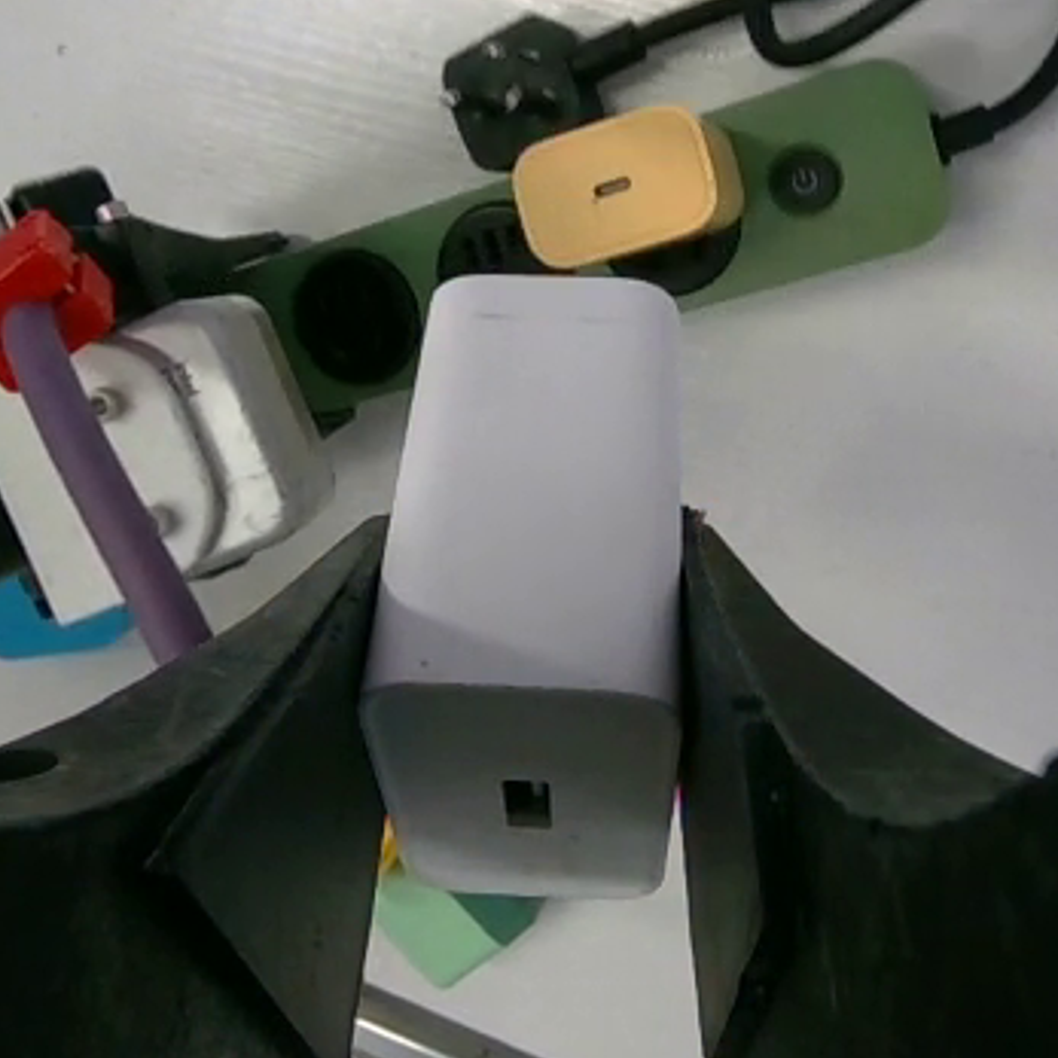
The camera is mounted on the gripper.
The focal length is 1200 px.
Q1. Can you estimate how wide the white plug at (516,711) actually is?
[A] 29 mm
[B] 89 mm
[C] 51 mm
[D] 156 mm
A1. A

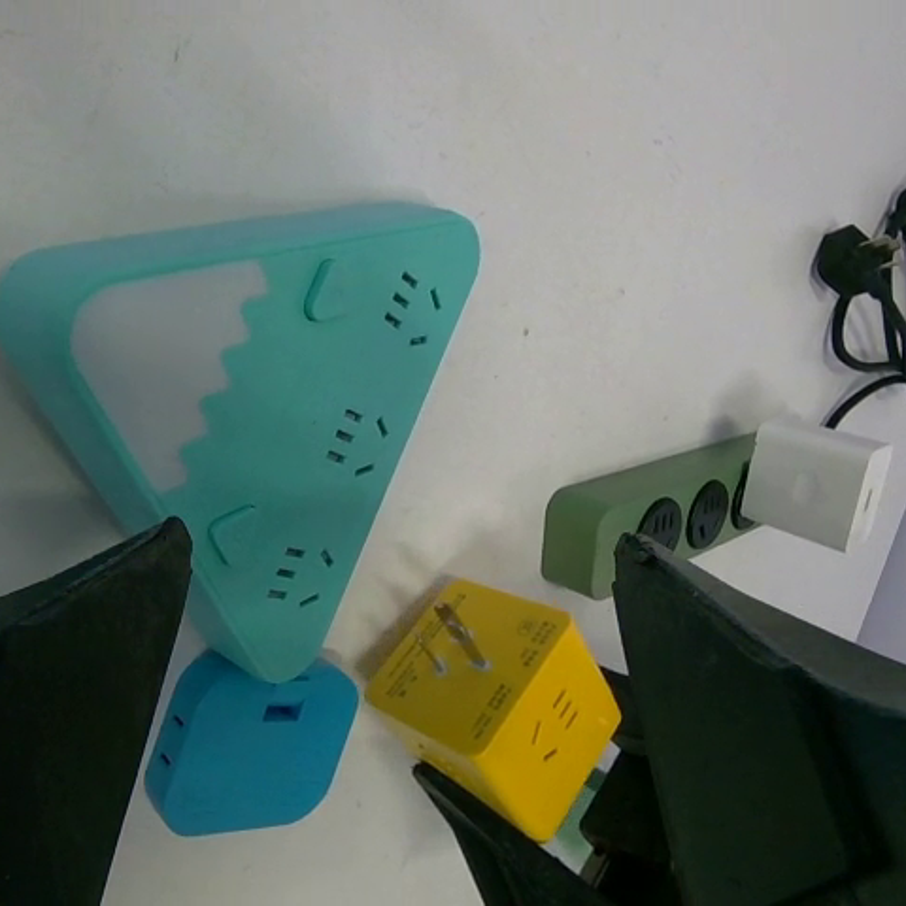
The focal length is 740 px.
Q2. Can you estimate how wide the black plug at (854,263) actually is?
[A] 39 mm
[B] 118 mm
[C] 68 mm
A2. A

